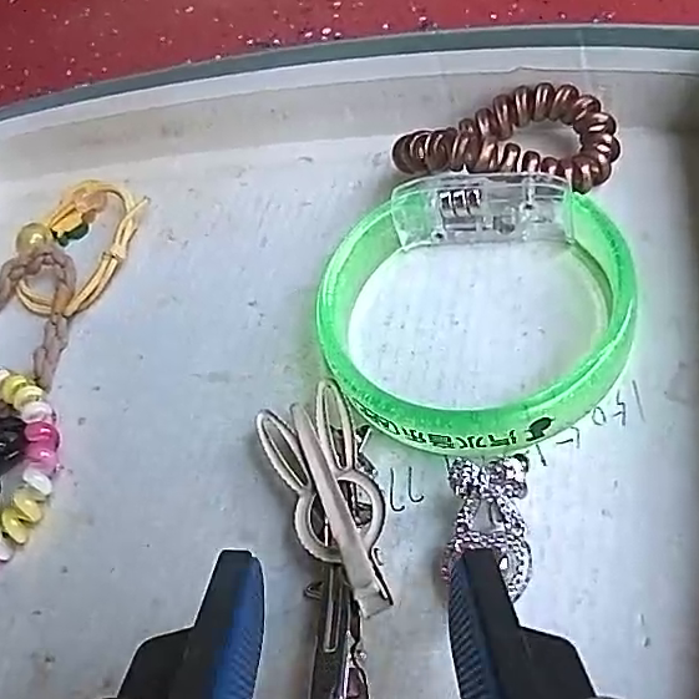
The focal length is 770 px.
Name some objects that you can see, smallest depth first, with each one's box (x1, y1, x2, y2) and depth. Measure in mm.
- silver hair clip: [442, 454, 532, 601]; 145 mm
- green bracelet: [315, 174, 639, 459]; 188 mm
- brown spiral hair tie: [391, 82, 621, 192]; 189 mm
- yellow hair tie: [15, 179, 148, 319]; 244 mm

